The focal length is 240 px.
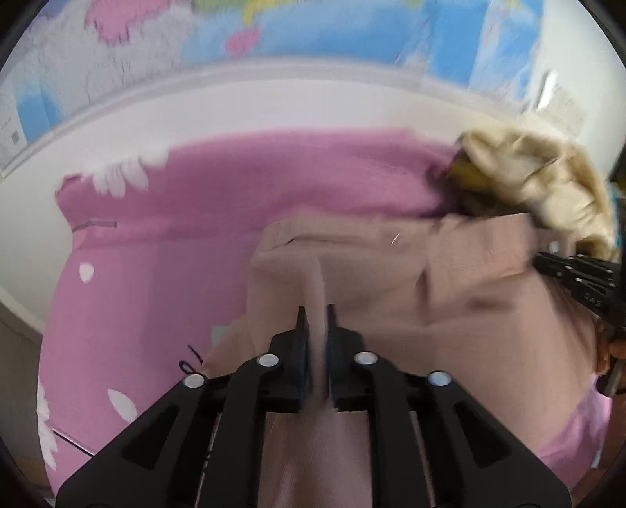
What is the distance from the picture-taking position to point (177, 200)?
25.9 cm

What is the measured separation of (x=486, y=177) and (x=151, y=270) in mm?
397

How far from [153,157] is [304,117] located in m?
0.181

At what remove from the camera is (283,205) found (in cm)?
28.8

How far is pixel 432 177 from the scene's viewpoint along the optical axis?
0.979ft

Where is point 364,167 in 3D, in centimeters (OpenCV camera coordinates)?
(5.9, -10.3, 27.4)

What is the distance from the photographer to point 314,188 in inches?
11.03

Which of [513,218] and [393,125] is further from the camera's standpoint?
[393,125]

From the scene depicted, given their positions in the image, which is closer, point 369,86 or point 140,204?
point 369,86

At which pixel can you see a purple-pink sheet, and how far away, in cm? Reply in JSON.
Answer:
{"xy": [157, 242], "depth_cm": 23.6}

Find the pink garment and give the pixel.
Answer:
[450,281]

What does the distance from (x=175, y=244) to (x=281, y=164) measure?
0.484ft

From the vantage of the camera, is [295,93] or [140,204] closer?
[295,93]

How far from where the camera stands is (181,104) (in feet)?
0.620

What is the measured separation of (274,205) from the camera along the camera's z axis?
287mm

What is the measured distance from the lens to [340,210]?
301 millimetres

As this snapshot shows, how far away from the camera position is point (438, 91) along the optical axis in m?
0.214

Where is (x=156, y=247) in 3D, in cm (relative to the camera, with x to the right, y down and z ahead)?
(-17.9, -0.7, 23.1)

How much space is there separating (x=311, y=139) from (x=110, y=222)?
0.988 feet
